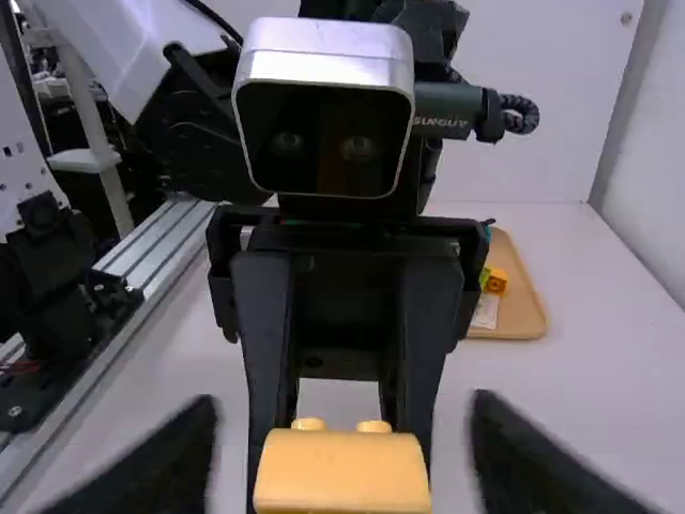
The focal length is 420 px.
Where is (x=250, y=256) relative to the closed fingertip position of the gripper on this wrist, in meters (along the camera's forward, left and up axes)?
(0.036, 0.030, 0.037)

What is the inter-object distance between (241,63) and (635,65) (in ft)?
2.651

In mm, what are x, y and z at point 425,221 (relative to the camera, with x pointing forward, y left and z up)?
(152, -30, 15)

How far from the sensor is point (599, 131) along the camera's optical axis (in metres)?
0.721

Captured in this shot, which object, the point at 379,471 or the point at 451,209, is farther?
the point at 451,209

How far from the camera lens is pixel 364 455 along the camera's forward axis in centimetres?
8.0

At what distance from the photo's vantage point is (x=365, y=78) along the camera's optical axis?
9.1cm

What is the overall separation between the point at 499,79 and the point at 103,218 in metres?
1.171

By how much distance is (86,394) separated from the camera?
423 millimetres

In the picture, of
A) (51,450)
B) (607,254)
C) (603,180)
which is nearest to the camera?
(51,450)

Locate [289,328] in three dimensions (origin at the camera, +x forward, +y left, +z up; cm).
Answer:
(12.1, 1.6, -1.9)

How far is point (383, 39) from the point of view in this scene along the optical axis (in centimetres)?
9.5

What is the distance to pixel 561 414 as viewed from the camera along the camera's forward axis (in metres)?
0.400

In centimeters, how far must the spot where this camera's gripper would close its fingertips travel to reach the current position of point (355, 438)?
1.2

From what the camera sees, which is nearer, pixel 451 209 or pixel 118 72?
pixel 118 72

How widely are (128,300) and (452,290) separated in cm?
47.1

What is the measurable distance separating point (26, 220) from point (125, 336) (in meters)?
0.193

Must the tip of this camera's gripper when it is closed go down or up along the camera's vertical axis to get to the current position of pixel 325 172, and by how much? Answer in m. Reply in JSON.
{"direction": "up", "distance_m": 0.059}

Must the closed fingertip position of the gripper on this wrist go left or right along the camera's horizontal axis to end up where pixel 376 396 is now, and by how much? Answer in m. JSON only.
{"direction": "right", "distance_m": 0.032}

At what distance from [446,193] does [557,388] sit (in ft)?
1.523

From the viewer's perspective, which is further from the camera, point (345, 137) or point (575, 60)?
point (575, 60)

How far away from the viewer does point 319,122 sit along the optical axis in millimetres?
101

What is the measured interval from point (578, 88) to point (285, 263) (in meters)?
0.746

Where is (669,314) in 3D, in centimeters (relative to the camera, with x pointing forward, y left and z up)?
(51.8, -40.6, -6.5)

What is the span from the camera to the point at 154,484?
0.205 feet

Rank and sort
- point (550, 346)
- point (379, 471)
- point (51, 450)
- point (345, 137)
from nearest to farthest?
point (379, 471) → point (345, 137) → point (51, 450) → point (550, 346)

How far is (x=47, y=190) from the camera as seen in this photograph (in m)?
0.347
